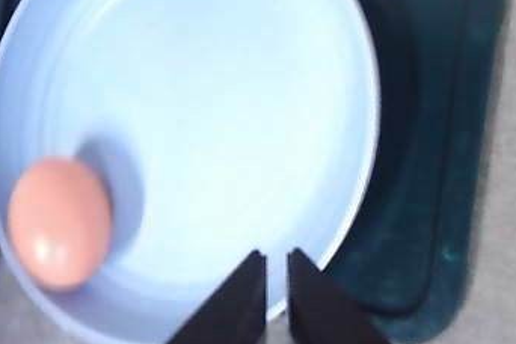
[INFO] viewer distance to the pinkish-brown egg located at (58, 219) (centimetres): 29
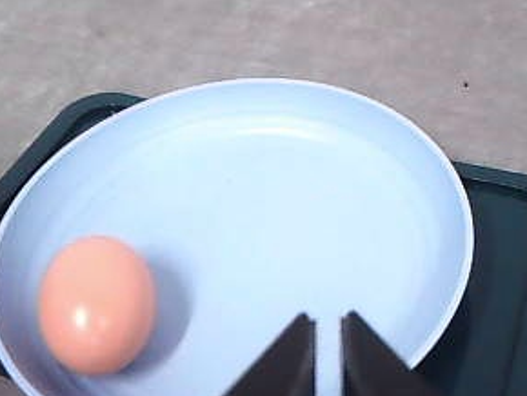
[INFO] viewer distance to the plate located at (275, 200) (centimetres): 38
